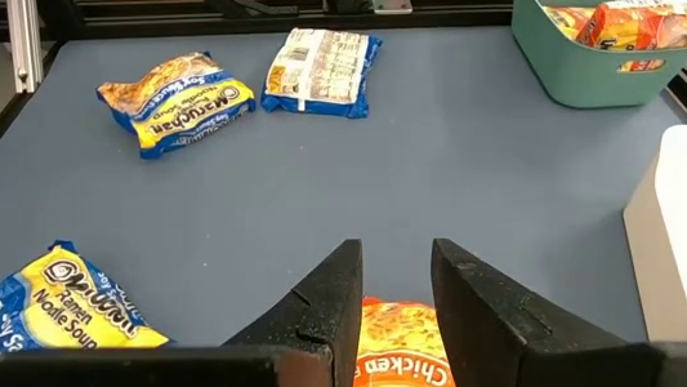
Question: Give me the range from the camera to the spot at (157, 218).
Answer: 14.2 in.

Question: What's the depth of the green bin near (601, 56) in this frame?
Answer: 14.7 in.

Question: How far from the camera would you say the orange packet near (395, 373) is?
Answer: 9.1 in.

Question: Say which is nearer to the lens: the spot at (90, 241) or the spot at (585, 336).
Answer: The spot at (585, 336).

